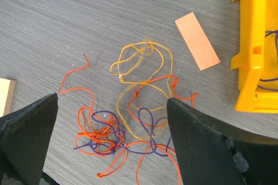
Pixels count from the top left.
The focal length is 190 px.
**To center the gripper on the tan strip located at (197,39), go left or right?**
right

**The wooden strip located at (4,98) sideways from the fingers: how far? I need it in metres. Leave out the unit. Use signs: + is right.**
-0.186

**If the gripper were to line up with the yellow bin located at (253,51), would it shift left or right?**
right

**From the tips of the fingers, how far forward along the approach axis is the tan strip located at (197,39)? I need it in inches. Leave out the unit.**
4.5

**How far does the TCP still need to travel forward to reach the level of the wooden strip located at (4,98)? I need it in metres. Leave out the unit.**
0.100

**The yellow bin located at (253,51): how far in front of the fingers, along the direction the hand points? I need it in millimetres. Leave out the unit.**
45

